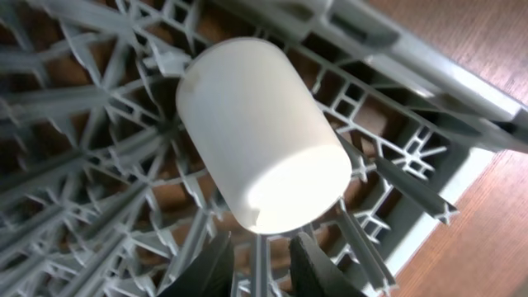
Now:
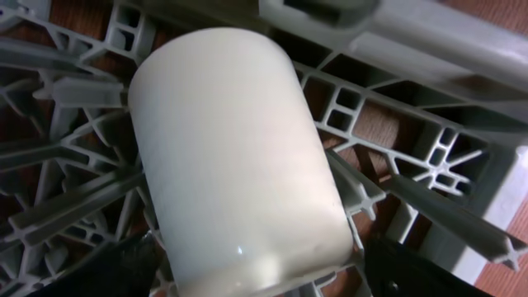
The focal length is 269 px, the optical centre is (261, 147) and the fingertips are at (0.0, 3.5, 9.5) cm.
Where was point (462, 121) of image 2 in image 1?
[437, 123]
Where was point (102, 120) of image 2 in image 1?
[151, 79]
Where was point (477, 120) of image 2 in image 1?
[447, 124]
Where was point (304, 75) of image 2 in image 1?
[322, 68]
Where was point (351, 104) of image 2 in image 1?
[355, 96]
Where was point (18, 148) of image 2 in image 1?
[80, 95]
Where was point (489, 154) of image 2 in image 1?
[451, 150]
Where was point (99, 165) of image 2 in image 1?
[142, 118]
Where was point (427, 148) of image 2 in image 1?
[407, 140]
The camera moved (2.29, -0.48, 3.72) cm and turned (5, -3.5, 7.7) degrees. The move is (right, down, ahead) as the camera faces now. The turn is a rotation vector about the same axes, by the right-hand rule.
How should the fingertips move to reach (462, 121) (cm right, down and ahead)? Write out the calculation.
Same point in image 1: (437, 123)
Lens distortion: small
With the camera's turn undone = (437, 123) rotated by (-5, 3.5, -7.7) degrees = (456, 121)
Disparity in x = 456 - 462 = -6 px, too small to triangulate
Depth ≈ 15.2 cm
Right of the camera = (x - centre x) · depth / focal length = (462 - 261) · 15.2 / 269 = 11.4 cm
Down from the camera = (y - centre y) · depth / focal length = (121 - 147) · 15.2 / 269 = -1.5 cm
From the fingertips = (right, down, depth) - fingertips = (11.4, -1.5, 15.2) - (0.0, 3.5, 9.5) = (11.4, -5.0, 5.7) cm
Is that point where the fingertips would close? no
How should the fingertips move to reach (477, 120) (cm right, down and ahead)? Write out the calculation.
Same point in image 1: (447, 124)
Lens distortion: small
With the camera's turn undone = (447, 124) rotated by (-5, 3.5, -7.7) degrees = (467, 120)
Disparity in x = 467 - 477 = -10 px
Pixels from centre = 467 - 261 = 206 px
Depth = (focal length · move right - pixels from centre · move ahead) / disparity = (269 · 2.29 - 206 · 3.72) / (-10) = (616.01 - 766.32) / (-10) = -150.31 / (-10) = 15.0 cm
Right of the camera ≈ 12.2 cm
Down from the camera ≈ -1.5 cm
From the fingertips = (right, down, depth) - fingertips = (12.2, -1.5, 15.0) - (0.0, 3.5, 9.5) = (12.2, -5.0, 5.5) cm
Is that point where the fingertips would close? no
